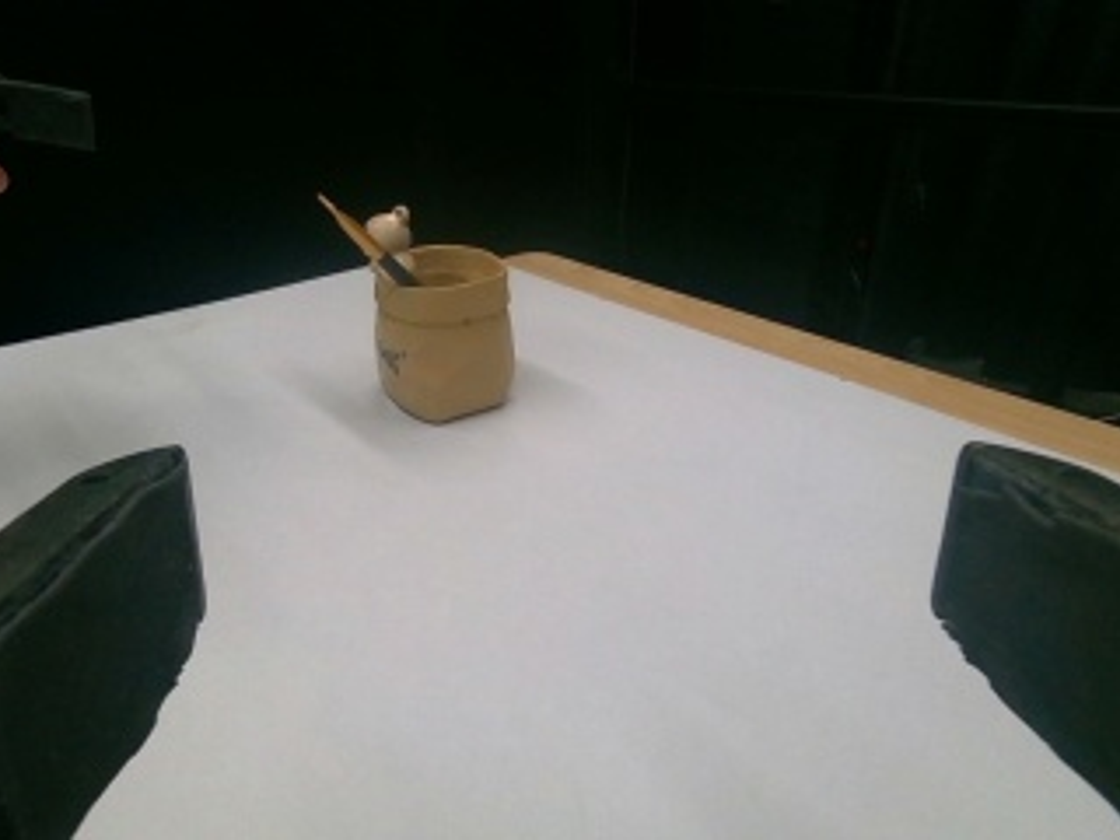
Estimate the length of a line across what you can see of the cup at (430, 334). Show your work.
Actual span ≈ 7.2 cm
Endpoints: (376, 334), (509, 334)
Span in pixels = 509 − 376 = 133 px
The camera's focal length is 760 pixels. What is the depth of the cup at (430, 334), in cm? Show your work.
Distance from the camera = focal length × actual span ÷ span in pixels = 760 × 7.2 ÷ 133 = 41.1 cm
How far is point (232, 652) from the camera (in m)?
0.266
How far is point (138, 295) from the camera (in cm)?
106.1
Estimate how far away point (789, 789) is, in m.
0.212
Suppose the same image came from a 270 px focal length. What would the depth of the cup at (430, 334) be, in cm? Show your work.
Distance from the camera = focal length × actual span ÷ span in pixels = 270 × 7.2 ÷ 133 = 14.6 cm
